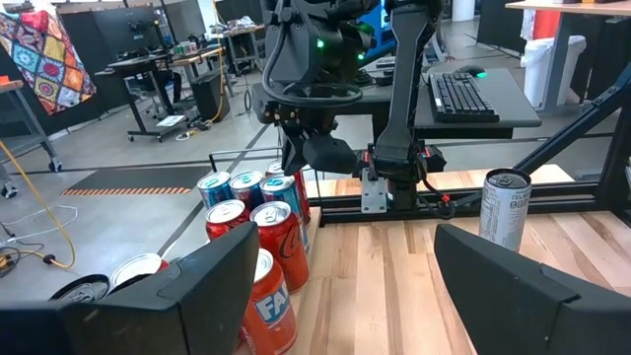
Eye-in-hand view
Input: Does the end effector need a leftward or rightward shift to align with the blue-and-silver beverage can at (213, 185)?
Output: I'd say left.
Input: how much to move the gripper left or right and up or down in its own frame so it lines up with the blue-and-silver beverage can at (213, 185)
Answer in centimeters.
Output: The gripper should go 17.3 cm left and 12.0 cm down.
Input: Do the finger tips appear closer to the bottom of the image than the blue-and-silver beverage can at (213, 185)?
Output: Yes.
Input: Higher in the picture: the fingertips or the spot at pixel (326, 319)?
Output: In the picture, the fingertips appear higher than the spot at pixel (326, 319).
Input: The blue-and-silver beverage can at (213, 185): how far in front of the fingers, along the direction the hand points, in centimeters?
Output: 36.1 cm.
